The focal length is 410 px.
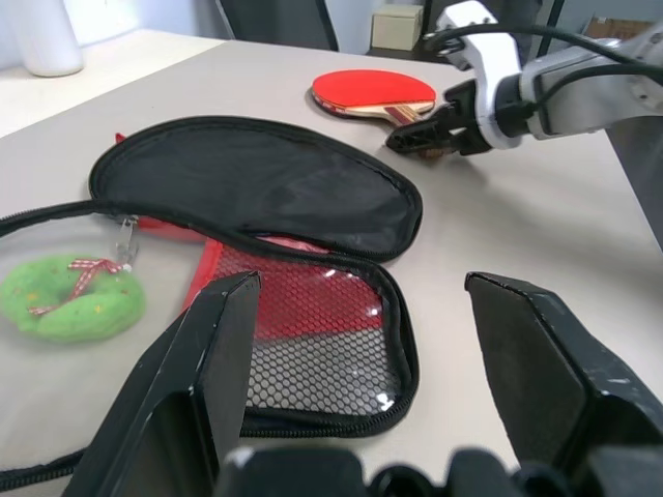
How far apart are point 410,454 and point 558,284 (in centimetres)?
17.1

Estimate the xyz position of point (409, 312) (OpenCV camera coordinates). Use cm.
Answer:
(4.9, 3.9, 25.6)

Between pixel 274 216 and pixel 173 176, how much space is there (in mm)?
114

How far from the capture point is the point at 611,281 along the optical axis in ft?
0.93

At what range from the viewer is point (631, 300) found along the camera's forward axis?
0.27m

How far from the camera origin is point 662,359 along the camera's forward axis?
232 mm

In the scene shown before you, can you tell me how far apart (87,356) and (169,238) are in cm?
10.8

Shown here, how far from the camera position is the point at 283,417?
0.18m

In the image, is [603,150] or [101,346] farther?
[603,150]

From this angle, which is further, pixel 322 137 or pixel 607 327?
pixel 322 137

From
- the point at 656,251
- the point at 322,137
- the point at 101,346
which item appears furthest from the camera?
the point at 322,137

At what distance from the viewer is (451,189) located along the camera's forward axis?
0.38 metres

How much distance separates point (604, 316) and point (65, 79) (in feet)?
2.51

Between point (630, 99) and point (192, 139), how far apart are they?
14.82 inches

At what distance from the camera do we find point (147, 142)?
1.346 ft

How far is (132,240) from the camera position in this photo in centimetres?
29.5

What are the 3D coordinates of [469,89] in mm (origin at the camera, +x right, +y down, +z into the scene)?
(119, -139, 349)

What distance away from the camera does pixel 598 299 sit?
0.887ft

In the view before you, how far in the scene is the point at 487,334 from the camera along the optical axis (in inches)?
3.67

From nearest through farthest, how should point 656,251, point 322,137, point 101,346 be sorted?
point 101,346 → point 656,251 → point 322,137

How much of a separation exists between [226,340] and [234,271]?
0.620 feet

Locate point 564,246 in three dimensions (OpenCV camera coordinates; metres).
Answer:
(0.179, -0.003, 0.313)

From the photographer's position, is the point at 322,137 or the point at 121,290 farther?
the point at 322,137
